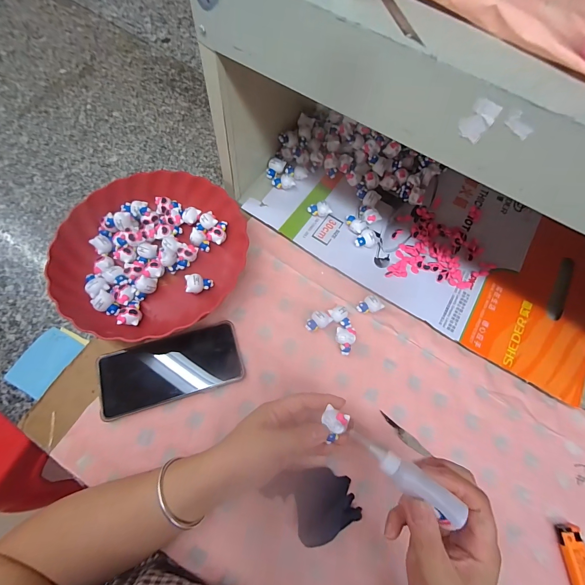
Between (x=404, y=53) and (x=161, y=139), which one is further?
(x=161, y=139)

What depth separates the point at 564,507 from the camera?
346 millimetres

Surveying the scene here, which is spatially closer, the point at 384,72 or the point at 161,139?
the point at 384,72

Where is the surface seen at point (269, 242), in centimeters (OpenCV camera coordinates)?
(-3.5, -7.6, 44.8)

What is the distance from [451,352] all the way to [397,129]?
30.2 cm

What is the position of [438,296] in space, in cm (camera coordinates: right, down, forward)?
(20.5, 0.5, 42.0)

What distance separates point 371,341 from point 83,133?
1.871 ft

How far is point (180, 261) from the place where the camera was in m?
0.41

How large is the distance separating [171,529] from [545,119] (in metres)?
0.46

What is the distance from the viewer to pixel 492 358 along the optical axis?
397 millimetres

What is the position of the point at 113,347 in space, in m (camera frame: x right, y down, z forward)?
(-0.222, 0.068, 0.370)

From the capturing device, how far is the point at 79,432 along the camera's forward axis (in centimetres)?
33.5

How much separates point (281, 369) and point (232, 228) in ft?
0.68

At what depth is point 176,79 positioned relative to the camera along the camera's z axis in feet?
1.83

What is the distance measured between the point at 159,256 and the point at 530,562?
55.4cm

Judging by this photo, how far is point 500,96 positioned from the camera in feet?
0.60

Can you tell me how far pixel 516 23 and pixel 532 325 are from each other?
0.36 meters

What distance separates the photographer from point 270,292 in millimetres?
422

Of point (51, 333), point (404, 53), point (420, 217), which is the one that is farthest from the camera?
point (420, 217)

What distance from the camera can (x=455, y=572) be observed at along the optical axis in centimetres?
20.8

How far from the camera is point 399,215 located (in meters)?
0.47

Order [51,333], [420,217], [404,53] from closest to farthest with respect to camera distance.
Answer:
[404,53]
[51,333]
[420,217]

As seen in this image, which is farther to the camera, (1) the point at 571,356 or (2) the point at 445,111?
(1) the point at 571,356
